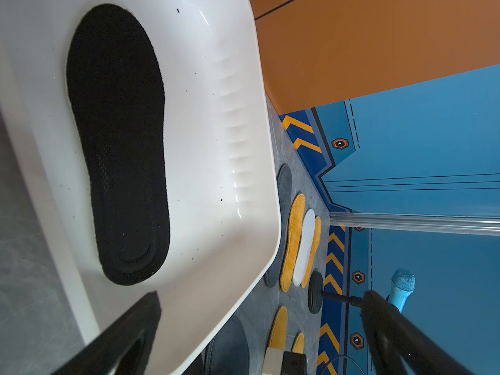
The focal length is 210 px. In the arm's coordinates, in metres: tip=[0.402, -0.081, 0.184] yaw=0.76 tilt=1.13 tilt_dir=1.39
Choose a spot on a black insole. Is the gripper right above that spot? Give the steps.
Black insole: at (113, 73)
Going straight down, the gripper lands at: (99, 260)
Gap right in the picture ≈ 0.001 m
Gap up in the picture ≈ 0.154 m
Picture right, in the arm's axes = (cos(yaw), sin(yaw)) = (cos(0.76), sin(0.76)) = (0.725, 0.689)
Picture up, in the arm's axes = (-sin(yaw), cos(yaw)) = (-0.689, 0.725)
Move = gap right × picture right + gap up × picture up = 0.001 × (0.725, 0.689) + 0.154 × (-0.689, 0.725) = (-0.105, 0.112) m
Goal = tip + move = (0.402, -0.081) + (-0.105, 0.112) = (0.297, 0.031) m
Distance to move = √((-0.105)² + 0.112²) = 0.154 m
Lined up (within 0.02 m)? 0.154 ≥ 0.02, so no
